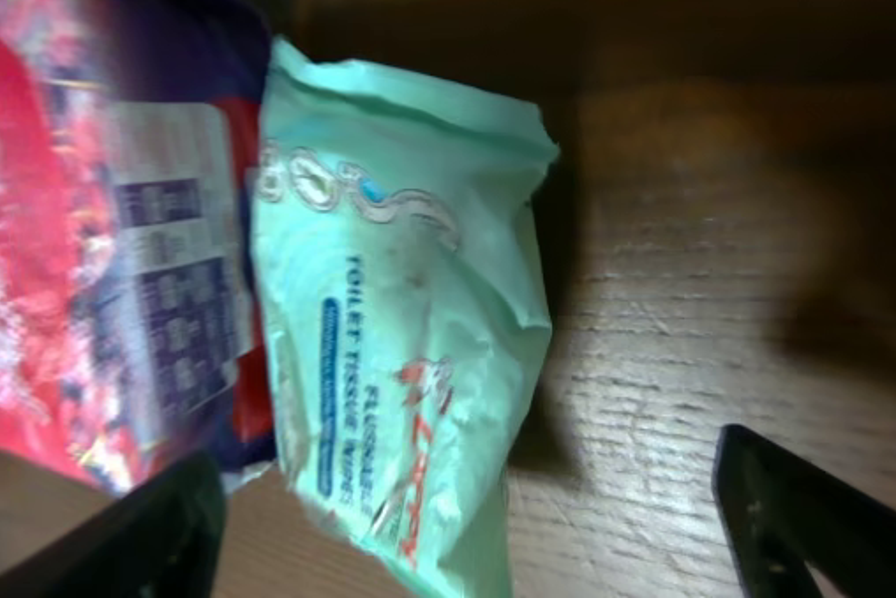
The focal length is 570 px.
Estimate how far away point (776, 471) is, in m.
0.08
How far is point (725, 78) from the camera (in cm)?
10.2
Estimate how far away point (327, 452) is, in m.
0.13
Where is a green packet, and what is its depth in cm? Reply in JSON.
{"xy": [410, 156], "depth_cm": 10.7}
